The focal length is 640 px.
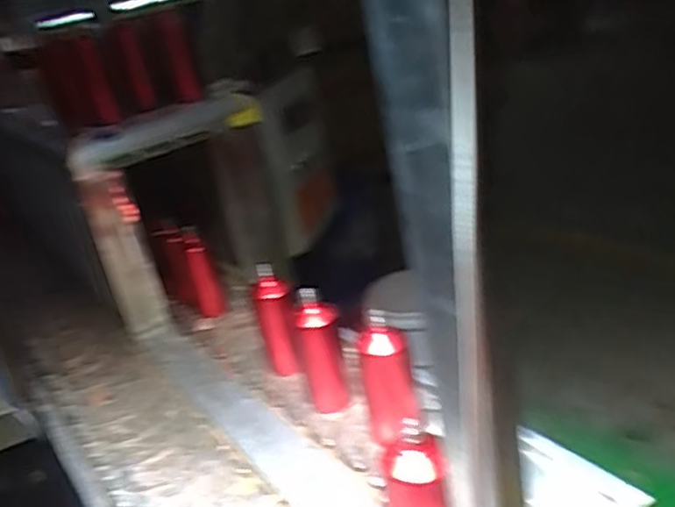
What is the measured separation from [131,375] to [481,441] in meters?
0.907

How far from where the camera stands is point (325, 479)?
0.898 m

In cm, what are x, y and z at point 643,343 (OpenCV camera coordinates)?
(87.9, 25.8, 184.4)

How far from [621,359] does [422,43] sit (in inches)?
68.05

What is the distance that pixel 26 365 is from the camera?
1.304 meters

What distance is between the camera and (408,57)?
35.8cm

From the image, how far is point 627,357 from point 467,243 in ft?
5.476

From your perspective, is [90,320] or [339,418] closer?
[339,418]

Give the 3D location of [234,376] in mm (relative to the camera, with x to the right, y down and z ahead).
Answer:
(-187, 223, 1162)

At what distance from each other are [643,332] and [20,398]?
1623 millimetres

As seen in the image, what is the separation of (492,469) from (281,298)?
0.637 metres

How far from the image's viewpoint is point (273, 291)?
1073 millimetres

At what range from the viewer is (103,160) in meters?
1.190

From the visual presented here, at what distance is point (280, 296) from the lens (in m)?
1.065

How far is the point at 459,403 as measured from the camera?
44.5cm

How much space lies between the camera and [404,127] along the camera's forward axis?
38.5cm

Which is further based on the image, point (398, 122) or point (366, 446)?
point (366, 446)

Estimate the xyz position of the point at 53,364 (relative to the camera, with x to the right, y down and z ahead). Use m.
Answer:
(-0.578, 0.225, 1.302)

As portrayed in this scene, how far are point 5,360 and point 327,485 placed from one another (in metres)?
0.791

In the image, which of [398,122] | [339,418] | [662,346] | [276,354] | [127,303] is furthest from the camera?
[662,346]

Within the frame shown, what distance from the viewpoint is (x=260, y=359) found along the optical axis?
1207 mm

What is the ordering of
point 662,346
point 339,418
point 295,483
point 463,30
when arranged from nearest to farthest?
1. point 463,30
2. point 295,483
3. point 339,418
4. point 662,346

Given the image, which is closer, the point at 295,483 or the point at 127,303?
the point at 295,483
